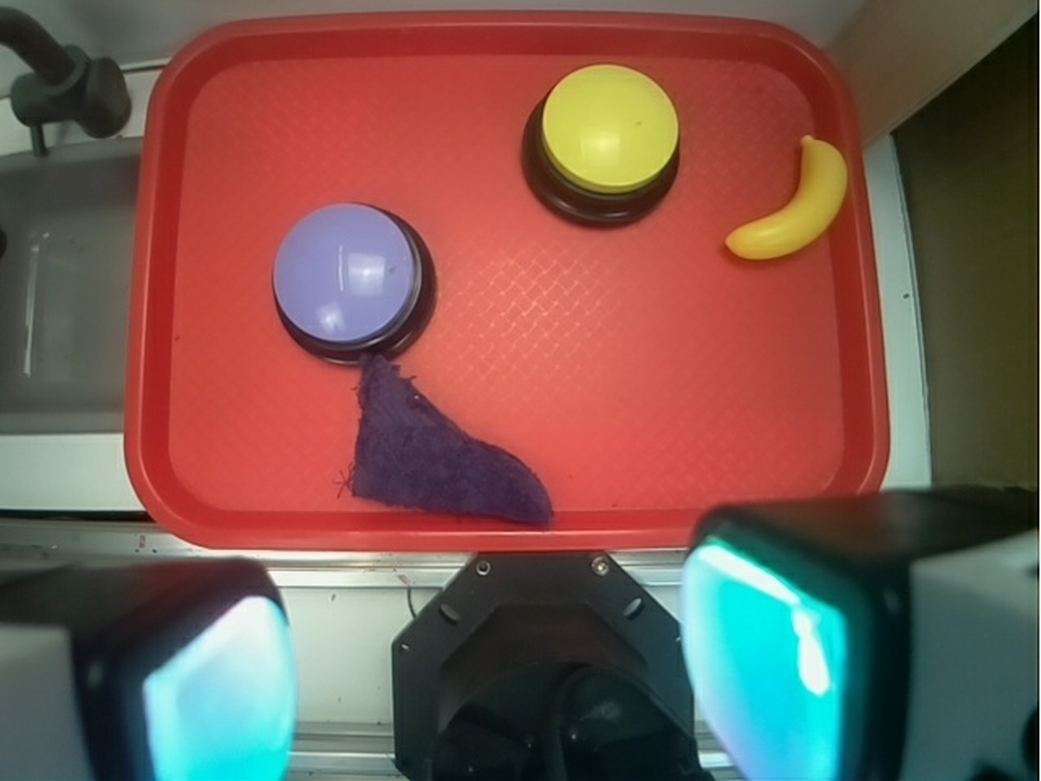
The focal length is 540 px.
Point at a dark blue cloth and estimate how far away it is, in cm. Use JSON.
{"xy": [435, 459], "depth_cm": 26.8}
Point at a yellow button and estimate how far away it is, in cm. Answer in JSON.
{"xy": [609, 129], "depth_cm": 26.3}
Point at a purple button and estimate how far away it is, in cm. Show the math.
Pixel: (347, 275)
Edge pixels: (274, 279), (423, 279)
Size in the image = 423 − 274 = 149 px
True size ≈ 7.3 cm
Distance = focal length × true size / size in the image = 540 × 7.3 / 149 = 26.5 cm
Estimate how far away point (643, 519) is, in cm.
27.7
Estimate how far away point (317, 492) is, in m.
0.281
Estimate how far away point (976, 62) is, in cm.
21.3
